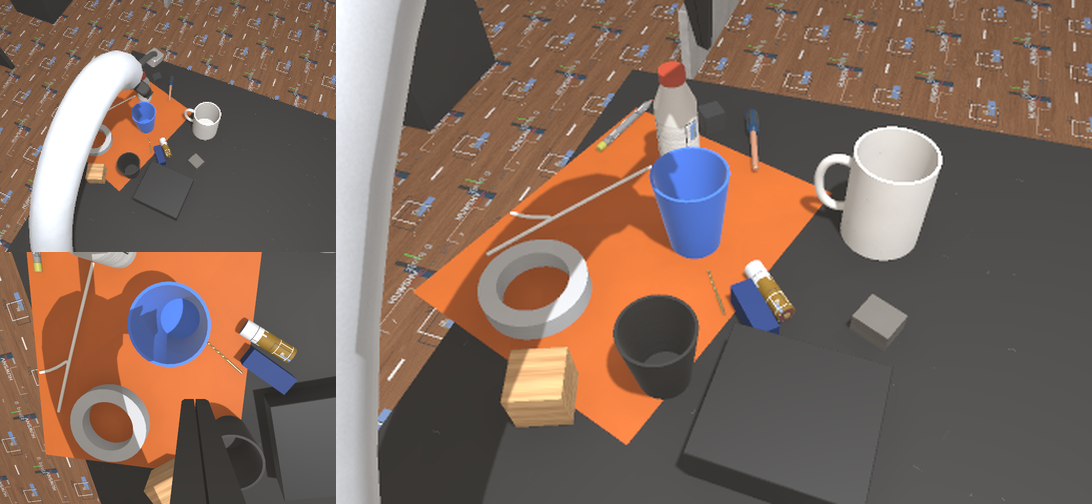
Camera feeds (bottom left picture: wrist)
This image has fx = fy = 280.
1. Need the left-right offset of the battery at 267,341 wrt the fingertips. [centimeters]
About 10.9 cm right.
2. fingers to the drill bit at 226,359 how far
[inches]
Looks like 10.5 in.
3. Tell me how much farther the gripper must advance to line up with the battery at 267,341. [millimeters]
Around 216 mm forward.
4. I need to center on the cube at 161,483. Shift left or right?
Confirmed: left.
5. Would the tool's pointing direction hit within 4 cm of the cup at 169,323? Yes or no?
no
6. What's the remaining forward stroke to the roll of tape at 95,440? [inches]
8.1 in forward.
